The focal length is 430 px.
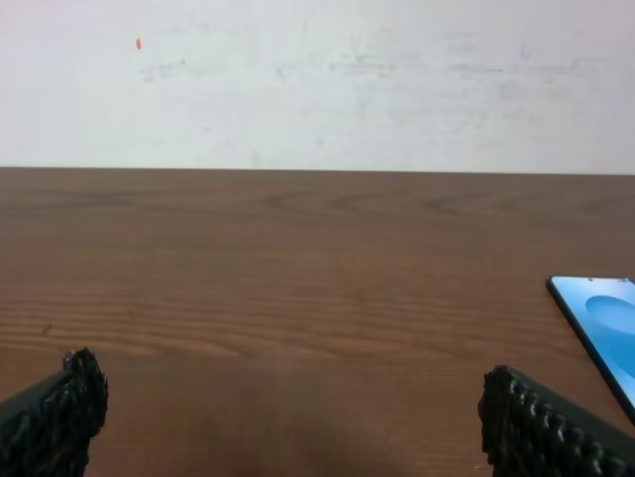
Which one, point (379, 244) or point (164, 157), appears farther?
point (164, 157)

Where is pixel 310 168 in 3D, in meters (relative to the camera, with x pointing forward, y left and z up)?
(0.613, 0.011, 0.099)

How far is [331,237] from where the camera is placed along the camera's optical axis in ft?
1.512

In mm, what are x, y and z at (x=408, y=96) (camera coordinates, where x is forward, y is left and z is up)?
(564, -117, 185)

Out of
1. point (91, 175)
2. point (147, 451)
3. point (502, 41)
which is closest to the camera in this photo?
point (147, 451)

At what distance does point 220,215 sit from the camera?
1.628 feet

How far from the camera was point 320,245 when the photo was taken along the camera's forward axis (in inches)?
17.62

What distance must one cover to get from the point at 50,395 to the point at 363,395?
0.240 metres

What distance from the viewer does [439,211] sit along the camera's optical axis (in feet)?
1.713

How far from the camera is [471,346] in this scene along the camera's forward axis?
33.4 cm

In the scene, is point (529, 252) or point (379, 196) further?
point (379, 196)

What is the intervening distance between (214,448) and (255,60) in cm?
44.8

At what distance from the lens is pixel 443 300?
0.381m

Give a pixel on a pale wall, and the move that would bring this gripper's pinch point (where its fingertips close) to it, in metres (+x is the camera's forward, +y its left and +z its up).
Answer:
(291,80), offset (0.454, 0.027, 0.236)

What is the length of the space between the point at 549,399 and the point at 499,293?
33.3cm

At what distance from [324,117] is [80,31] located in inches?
12.69

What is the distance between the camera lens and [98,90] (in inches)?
21.54

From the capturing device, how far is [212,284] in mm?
387
